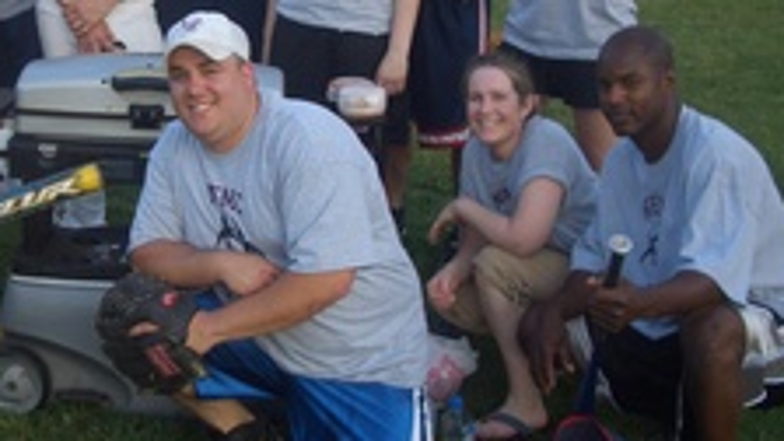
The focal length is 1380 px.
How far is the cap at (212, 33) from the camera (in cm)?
279.3
